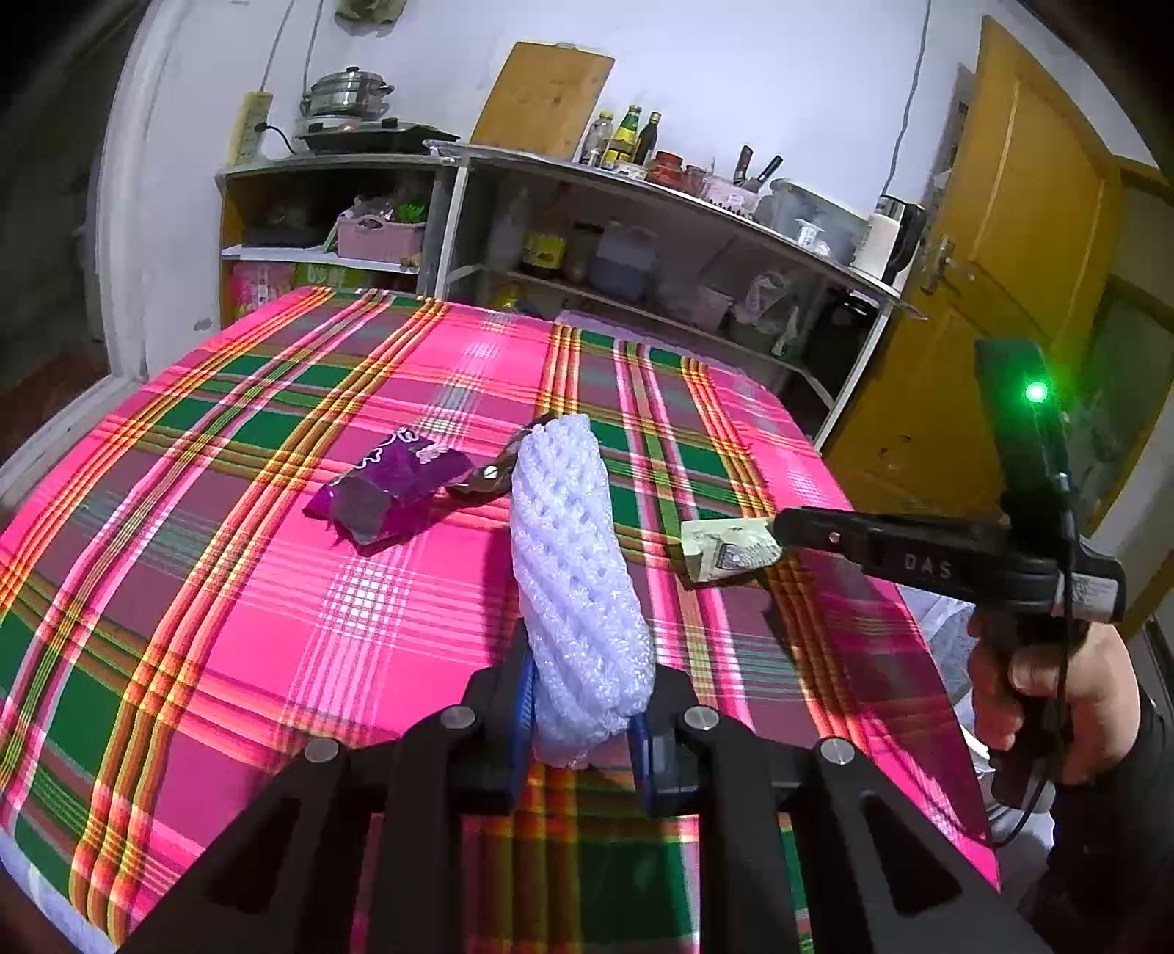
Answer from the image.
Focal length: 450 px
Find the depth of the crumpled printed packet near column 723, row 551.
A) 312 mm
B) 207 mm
B

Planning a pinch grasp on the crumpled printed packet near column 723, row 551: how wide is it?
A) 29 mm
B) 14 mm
A

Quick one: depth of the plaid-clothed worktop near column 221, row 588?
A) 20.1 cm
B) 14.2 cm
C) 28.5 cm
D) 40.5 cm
B

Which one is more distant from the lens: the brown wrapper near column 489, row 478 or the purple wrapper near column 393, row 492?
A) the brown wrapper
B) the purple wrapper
A

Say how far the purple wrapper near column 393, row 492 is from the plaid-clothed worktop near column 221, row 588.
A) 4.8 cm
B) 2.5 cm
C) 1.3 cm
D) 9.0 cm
D

